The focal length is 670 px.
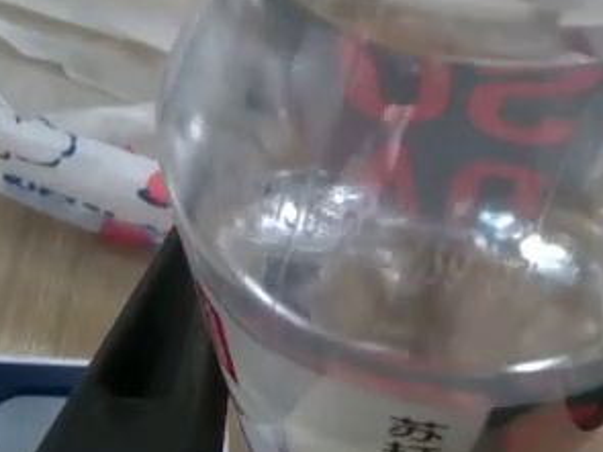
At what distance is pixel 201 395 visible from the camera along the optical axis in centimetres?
8.5

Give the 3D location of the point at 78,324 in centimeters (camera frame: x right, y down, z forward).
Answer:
(-10.2, 4.5, 31.4)

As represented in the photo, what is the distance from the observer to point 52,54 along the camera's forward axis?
0.380 meters

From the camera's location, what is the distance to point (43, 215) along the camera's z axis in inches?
12.97

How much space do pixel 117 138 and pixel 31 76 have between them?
5.4cm

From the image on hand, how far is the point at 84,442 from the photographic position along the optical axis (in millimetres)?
77

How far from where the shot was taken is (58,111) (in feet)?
1.182

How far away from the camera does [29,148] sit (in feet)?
0.872

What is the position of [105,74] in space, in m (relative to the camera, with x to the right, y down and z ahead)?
(-0.113, -0.088, 0.395)

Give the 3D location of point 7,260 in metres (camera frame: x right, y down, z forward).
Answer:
(-0.132, 0.016, 0.310)

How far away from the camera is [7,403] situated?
221 mm

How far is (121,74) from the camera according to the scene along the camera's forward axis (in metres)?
0.401

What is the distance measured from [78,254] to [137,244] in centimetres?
3.0

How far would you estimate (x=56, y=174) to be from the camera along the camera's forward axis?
0.276m

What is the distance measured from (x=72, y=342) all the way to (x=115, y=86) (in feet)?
0.523
